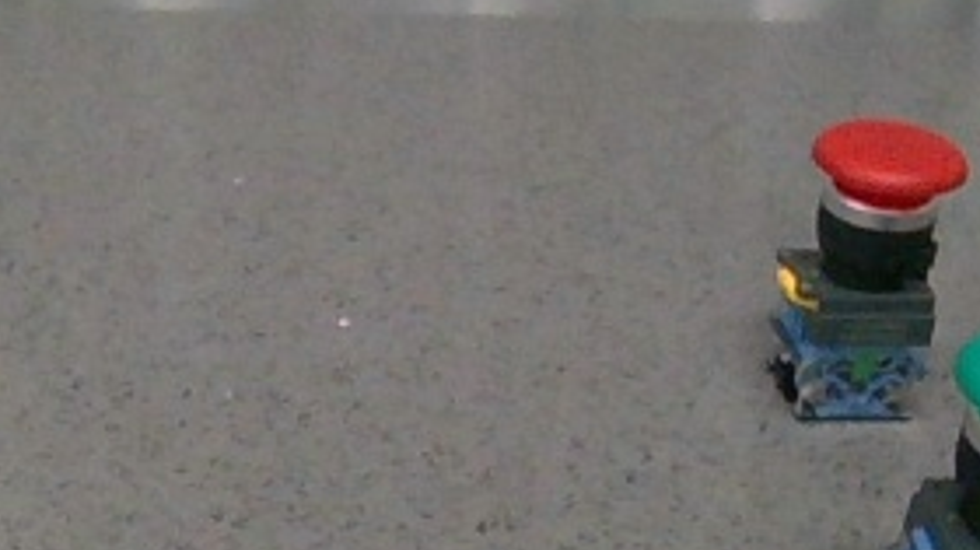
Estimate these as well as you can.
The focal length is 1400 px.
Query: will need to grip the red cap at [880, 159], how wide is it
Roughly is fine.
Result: I'd estimate 4 cm.
